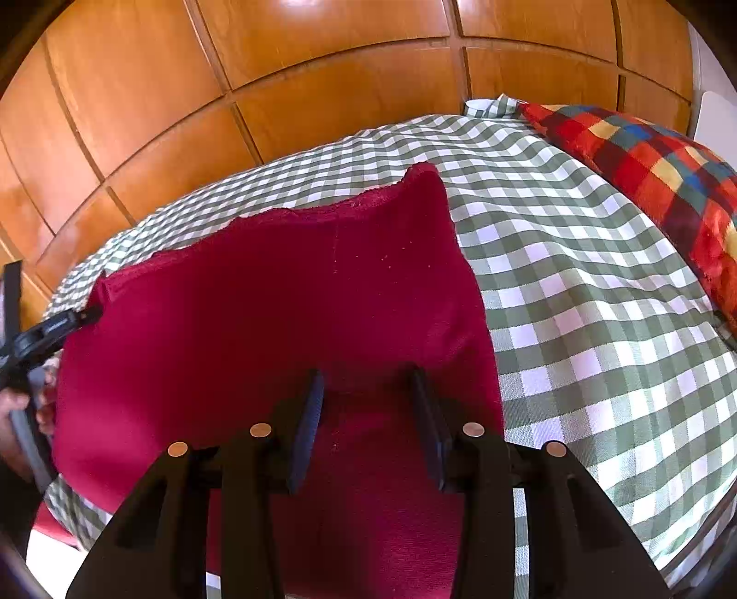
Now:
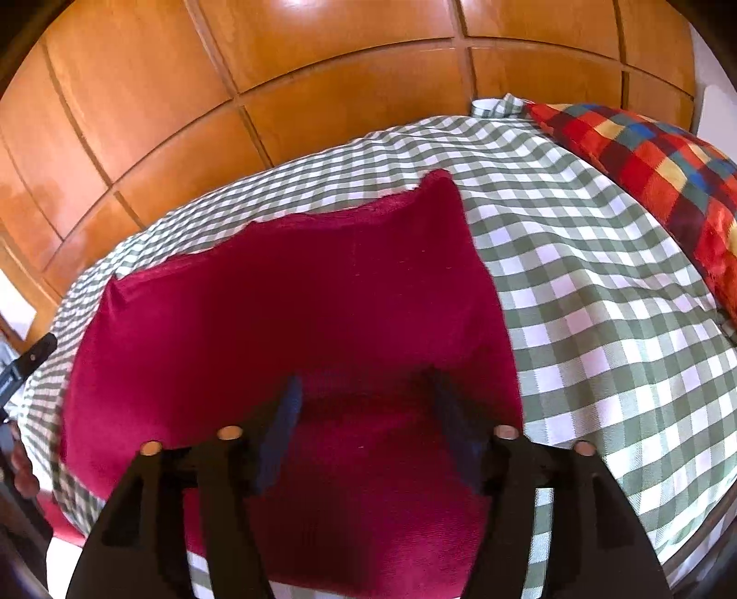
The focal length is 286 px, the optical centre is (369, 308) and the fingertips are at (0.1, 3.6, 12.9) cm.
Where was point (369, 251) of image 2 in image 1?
[349, 245]
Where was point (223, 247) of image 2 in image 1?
[206, 243]
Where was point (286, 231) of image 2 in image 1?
[268, 226]
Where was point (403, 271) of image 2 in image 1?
[383, 266]
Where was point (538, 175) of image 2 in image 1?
[530, 174]
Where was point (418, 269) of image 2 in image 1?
[399, 264]
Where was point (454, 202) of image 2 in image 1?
[439, 197]
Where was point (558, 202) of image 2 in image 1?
[549, 200]
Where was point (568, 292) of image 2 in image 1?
[558, 292]
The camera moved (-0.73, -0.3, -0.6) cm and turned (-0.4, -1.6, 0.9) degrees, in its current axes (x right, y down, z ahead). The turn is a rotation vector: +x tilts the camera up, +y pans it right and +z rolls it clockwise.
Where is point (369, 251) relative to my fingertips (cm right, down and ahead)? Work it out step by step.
Same point in image 1: (349, 245)
Lens distortion: small
With the camera's turn undone = (349, 245) rotated by (0.4, 1.6, -0.9) degrees = (356, 243)
Parallax in x = 356 - 369 = -13 px
Pixels from centre = 356 - 369 = -13 px
Depth = (focal length × move right - pixels from centre × move ahead) / parallax = (286 × (-0.73) - (-13) × (-0.6)) / (-13) = (-208.78 - 7.8) / (-13) = -216.58 / (-13) = 16.7 cm
Right of the camera = (x - centre x) × depth / focal length = (369 - 369) × 16.7 / 286 = 0.0 cm
Down from the camera = (y - centre y) × depth / focal length = (251 - 308) × 16.7 / 286 = -3.3 cm
From the fingertips = (right, down, depth) - fingertips = (0.0, -3.3, 16.7) - (0.1, 3.6, 12.9) = (-0.1, -6.9, 3.8) cm
Between the fingers? no
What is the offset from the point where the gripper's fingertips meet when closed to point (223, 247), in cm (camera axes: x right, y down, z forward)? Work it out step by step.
Same point in image 1: (206, 243)
Lens distortion: too large to triangulate
Depth ≈ 22.7 cm
Right of the camera ≈ -13.1 cm
Down from the camera ≈ -5.5 cm
From the fingertips = (right, down, depth) - fingertips = (-13.1, -5.5, 22.7) - (0.1, 3.6, 12.9) = (-13.2, -9.1, 9.8) cm
Between the fingers? no
